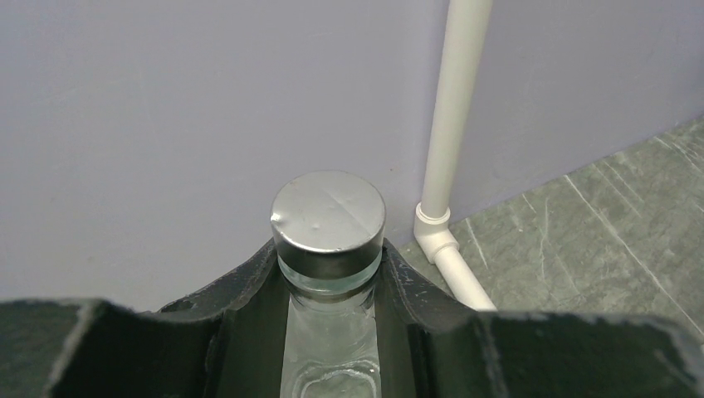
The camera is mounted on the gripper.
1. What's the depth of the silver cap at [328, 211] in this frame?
101 millimetres or so.
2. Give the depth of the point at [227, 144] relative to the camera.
Roughly 235 millimetres from the viewpoint.
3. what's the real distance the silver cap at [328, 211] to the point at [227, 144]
approx 159 millimetres
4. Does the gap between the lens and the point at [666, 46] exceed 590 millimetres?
Nope.
